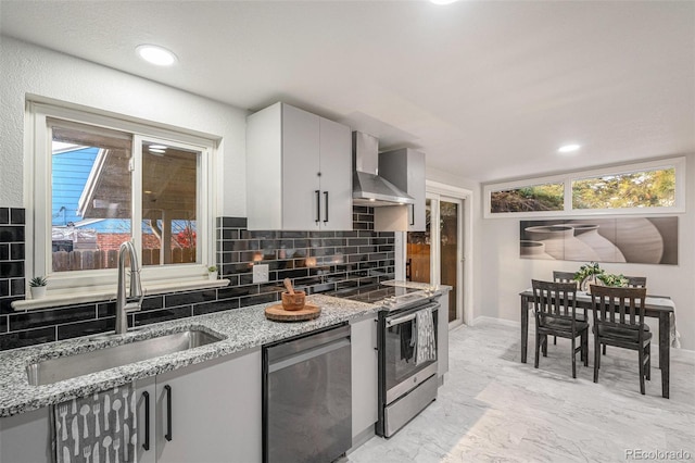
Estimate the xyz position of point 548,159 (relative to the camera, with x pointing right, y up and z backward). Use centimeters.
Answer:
(232, 83, -381)

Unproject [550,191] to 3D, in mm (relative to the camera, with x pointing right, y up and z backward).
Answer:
(2889, 565, -4715)

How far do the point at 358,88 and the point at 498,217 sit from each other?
4004 mm

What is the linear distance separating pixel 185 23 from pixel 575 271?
5066 millimetres

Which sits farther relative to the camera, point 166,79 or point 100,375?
point 166,79

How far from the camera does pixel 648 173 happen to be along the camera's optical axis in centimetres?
394

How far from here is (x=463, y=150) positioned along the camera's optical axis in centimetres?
344

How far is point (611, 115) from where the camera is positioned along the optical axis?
8.13 feet

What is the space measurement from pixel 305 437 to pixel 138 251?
4.75 ft

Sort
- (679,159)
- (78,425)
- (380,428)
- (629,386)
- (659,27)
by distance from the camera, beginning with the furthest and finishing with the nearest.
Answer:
(679,159) → (629,386) → (380,428) → (659,27) → (78,425)

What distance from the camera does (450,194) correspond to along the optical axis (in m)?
4.72

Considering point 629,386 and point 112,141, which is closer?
point 112,141

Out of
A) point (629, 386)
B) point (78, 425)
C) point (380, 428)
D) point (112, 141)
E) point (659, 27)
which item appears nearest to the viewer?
point (78, 425)

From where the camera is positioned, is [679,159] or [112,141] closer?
[112,141]

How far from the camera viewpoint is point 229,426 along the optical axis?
5.07 ft

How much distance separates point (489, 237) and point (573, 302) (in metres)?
2.21

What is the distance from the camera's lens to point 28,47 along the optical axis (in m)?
1.56

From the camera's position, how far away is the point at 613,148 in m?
3.37

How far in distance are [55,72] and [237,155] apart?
1.00m

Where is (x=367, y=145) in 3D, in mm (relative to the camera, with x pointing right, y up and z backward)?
(176, 758, -2902)

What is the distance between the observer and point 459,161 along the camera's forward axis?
393 centimetres

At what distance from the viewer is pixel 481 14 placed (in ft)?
4.47

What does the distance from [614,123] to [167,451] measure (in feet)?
11.8
